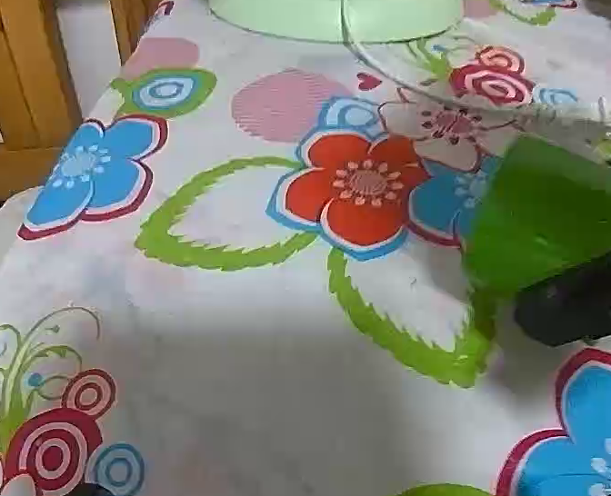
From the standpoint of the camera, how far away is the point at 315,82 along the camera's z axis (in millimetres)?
279

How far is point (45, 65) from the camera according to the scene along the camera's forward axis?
482 mm

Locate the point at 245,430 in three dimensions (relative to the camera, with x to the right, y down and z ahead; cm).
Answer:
(-1.7, 5.0, 14.9)

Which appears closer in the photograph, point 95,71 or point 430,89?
point 430,89

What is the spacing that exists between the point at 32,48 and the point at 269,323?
1.455 ft

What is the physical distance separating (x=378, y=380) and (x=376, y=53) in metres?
0.211

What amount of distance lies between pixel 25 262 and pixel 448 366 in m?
0.157

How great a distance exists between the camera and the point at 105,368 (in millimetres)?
162

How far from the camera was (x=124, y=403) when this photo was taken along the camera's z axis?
0.154 m

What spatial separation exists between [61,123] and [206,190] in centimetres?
39.1

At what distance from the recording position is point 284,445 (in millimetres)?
146

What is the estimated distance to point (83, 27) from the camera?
48.1 centimetres

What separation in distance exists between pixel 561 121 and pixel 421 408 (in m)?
0.181

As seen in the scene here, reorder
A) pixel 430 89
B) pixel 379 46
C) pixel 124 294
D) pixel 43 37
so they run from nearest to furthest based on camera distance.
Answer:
pixel 124 294 < pixel 430 89 < pixel 379 46 < pixel 43 37

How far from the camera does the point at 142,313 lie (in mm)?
177

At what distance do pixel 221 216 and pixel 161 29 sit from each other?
0.620 ft

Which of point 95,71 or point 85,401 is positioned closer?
point 85,401

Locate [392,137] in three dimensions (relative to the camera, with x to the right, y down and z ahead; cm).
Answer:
(3.8, -5.0, 24.4)

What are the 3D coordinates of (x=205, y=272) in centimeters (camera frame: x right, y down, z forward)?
(-3.4, 0.8, 18.9)

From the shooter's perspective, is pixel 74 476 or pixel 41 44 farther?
pixel 41 44

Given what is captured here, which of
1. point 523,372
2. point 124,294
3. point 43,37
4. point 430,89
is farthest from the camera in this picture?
point 43,37

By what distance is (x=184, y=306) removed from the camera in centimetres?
17.9

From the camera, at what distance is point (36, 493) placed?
0.435 ft
